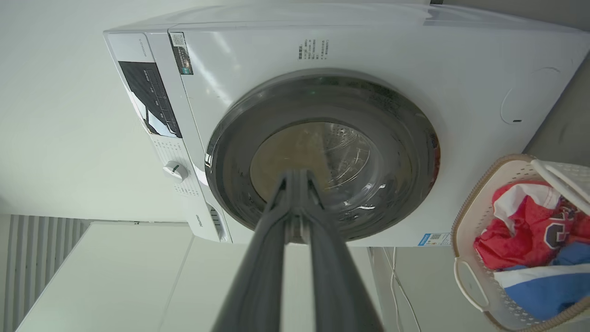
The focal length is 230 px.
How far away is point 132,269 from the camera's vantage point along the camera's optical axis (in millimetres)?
1366

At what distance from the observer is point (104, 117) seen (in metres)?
1.09

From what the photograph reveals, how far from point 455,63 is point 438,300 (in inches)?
34.71

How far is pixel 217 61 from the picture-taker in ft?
1.23

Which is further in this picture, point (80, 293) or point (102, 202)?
point (102, 202)

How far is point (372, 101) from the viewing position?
36.7 centimetres

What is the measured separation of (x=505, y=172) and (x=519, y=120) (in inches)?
4.34

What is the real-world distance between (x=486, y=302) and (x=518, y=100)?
0.40 meters

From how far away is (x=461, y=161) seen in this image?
0.49 meters

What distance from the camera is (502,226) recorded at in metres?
0.46

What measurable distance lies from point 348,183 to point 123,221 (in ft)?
5.83

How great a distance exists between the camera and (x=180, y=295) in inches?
49.24

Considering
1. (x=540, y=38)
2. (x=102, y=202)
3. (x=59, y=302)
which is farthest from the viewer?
(x=102, y=202)

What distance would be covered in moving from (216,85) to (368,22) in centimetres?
26.6

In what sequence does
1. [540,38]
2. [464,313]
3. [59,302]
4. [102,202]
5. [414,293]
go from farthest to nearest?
[102,202] → [59,302] → [414,293] → [464,313] → [540,38]

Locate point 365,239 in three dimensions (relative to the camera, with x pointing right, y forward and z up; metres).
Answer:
(0.221, 0.690, -0.236)

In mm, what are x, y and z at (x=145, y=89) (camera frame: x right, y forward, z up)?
(-279, 424, 138)

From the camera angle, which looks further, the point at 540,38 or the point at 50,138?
the point at 50,138

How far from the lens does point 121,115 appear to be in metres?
1.08

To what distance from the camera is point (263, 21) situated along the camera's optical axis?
0.35 metres

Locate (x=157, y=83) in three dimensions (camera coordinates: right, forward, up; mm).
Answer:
(-247, 409, 143)

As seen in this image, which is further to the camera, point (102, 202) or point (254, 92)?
point (102, 202)

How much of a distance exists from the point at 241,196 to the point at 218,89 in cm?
25.2
